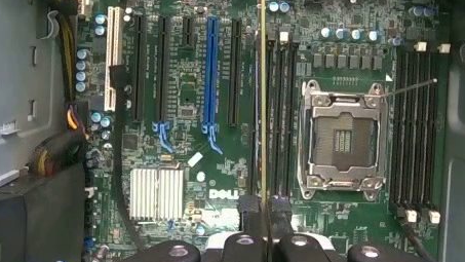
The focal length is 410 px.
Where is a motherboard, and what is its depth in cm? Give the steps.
Pixel: (354, 67)
Opposite edges: (90, 114), (445, 101)
Span in the image = sqrt((445 - 90)^2 + (114 - 101)^2) = 355 px
Actual span: about 30.8 cm
Distance from the camera = focal length * actual span / span in the image = 410 * 30.8 / 355 = 35.6 cm
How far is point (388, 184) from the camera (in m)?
0.356
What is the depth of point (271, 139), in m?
0.350
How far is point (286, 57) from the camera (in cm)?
35.0
